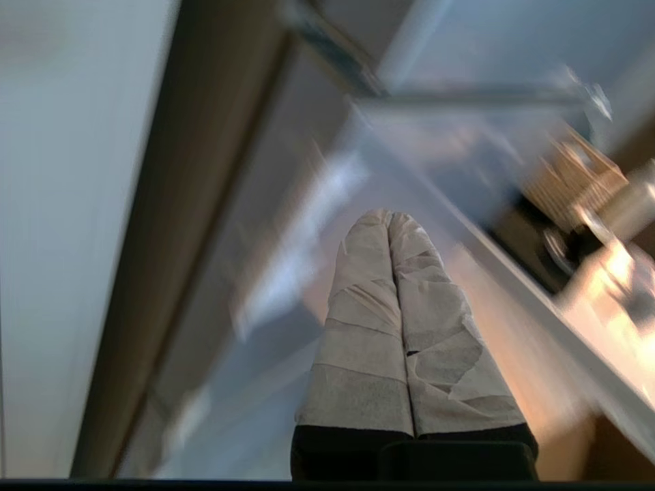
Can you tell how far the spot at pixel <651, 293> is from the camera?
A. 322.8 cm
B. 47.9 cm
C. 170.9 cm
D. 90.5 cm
D
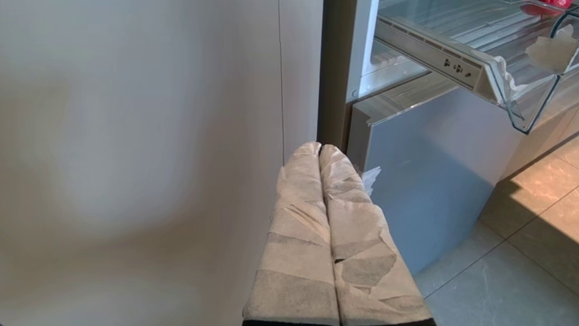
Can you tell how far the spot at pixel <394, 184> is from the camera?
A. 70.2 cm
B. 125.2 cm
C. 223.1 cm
A
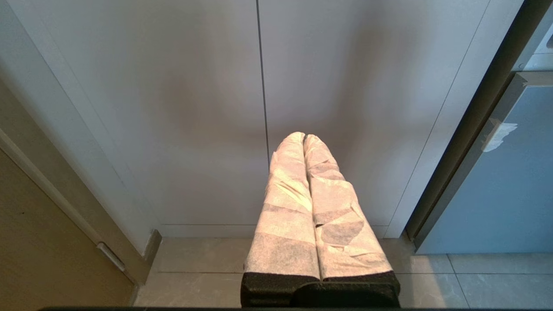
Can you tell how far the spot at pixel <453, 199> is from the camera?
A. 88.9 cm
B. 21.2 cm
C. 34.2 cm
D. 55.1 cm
A
